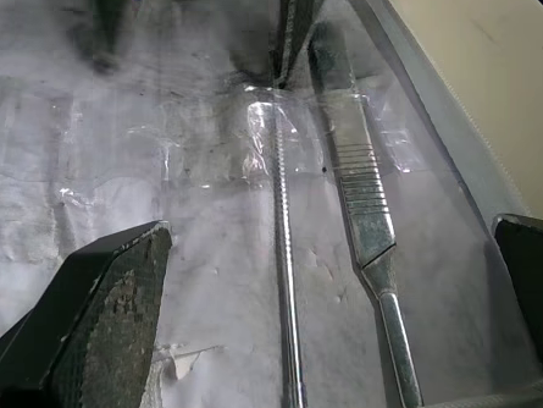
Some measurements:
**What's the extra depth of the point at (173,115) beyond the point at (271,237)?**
21 mm

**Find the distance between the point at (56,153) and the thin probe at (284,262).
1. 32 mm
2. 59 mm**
2

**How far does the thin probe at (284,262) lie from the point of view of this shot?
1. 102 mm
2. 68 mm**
1

